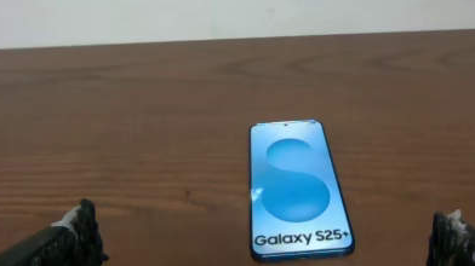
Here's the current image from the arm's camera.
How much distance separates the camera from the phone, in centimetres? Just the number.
29.4
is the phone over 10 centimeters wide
nope
